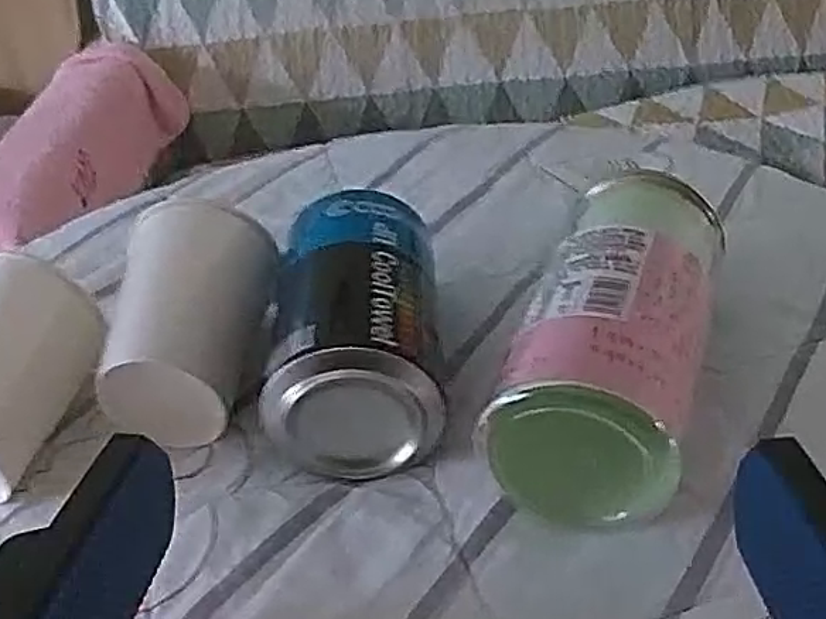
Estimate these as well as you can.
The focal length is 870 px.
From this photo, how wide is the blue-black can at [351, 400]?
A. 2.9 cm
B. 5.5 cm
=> B
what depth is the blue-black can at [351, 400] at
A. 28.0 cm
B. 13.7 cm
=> A
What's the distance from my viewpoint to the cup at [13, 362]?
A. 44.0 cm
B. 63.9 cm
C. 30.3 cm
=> C
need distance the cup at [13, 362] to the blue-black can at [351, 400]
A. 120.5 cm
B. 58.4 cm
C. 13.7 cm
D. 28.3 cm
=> C
